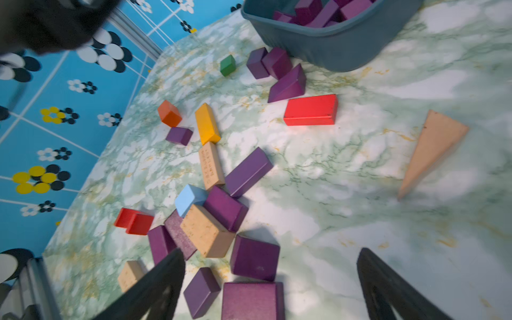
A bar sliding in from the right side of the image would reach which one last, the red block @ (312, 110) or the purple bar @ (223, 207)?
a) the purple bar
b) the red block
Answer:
a) the purple bar
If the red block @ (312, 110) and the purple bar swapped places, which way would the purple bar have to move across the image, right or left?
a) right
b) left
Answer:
a) right
